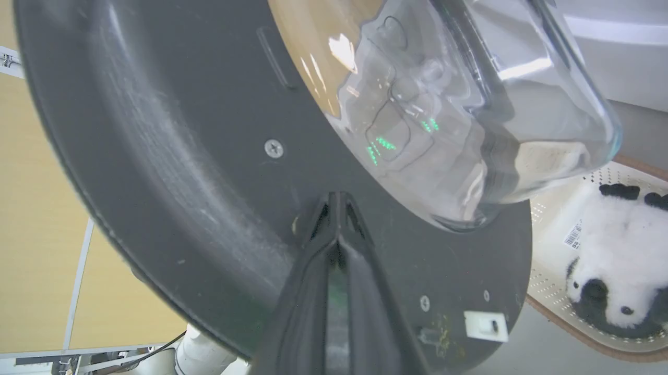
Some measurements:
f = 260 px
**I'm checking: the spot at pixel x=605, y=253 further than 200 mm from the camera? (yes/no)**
Yes.

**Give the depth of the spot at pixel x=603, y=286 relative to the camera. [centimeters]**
Its depth is about 33.8 cm.

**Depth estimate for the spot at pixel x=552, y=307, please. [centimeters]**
About 37.1 cm.

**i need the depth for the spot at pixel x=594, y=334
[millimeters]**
Approximately 318 mm.

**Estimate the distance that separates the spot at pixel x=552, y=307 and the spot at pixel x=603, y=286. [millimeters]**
Best guess: 72 mm.

